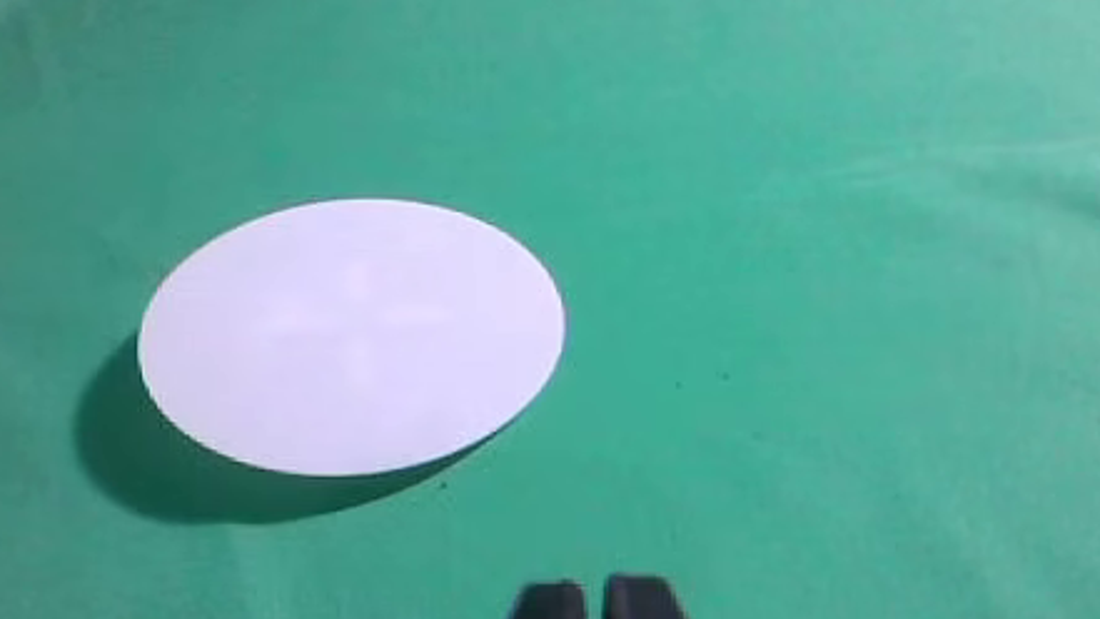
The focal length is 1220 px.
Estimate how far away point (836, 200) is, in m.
0.383
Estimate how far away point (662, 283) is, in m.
0.359
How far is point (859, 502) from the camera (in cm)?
28.7
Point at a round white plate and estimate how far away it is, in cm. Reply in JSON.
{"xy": [340, 335], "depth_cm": 34.6}
